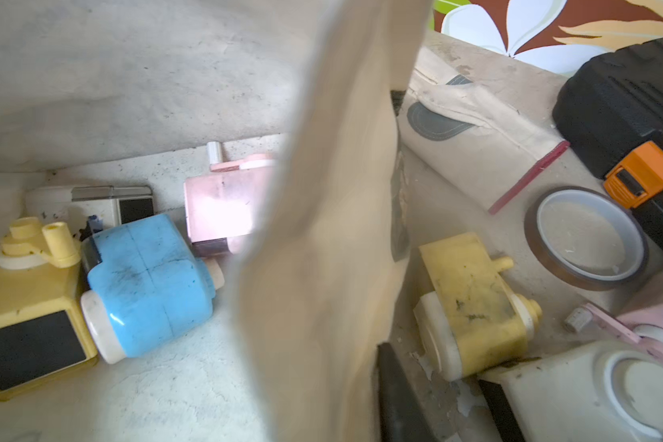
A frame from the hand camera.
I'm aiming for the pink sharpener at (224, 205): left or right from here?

left

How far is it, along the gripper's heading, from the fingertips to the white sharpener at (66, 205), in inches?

~5.1 inches

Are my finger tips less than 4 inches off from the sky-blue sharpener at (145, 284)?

nope

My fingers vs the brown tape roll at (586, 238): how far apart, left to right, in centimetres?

right 21.3 centimetres

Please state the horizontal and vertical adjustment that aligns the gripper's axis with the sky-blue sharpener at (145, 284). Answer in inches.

left 5.5 inches and down 1.3 inches

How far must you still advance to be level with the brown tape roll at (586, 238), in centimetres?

~14.9 centimetres

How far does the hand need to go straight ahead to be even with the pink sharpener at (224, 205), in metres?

~0.128 metres

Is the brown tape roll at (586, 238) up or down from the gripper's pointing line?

down

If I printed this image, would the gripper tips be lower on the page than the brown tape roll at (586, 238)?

yep

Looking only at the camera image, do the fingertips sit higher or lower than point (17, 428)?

higher

